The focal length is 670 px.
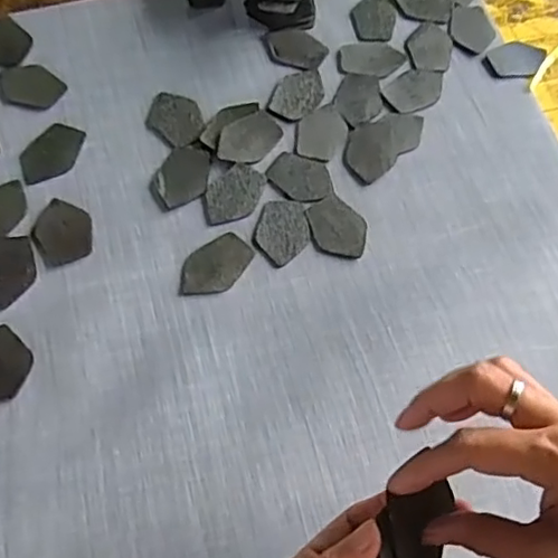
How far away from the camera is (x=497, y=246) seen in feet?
1.599

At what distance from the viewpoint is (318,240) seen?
49.9 centimetres

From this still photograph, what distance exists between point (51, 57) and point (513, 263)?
0.416 m

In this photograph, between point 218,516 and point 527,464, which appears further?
point 218,516

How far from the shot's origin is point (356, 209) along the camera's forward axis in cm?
51.1

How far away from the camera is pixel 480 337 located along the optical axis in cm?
44.5

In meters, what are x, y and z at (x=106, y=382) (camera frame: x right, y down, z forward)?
(-0.109, 0.067, 0.449)

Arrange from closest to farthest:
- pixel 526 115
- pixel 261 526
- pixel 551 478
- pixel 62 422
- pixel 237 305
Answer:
1. pixel 551 478
2. pixel 261 526
3. pixel 62 422
4. pixel 237 305
5. pixel 526 115

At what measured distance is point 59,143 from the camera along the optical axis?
21.98 inches

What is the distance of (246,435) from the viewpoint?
0.415 m

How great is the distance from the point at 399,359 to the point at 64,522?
220mm

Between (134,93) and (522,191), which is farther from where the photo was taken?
(134,93)

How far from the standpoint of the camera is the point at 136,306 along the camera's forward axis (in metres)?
0.484

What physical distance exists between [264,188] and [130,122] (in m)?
0.126

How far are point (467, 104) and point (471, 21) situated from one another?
9.6 cm

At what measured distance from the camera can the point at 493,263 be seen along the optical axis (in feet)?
1.569

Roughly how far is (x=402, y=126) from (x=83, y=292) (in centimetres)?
27.6

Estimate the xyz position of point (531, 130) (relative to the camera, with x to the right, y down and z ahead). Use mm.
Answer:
(211, -124, 540)

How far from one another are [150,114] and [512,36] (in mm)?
326

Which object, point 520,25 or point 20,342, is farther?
point 520,25

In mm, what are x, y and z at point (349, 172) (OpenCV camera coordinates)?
(56, -83, 525)

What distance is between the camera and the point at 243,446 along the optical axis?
1.345 feet

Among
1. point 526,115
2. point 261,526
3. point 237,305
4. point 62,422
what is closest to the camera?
point 261,526
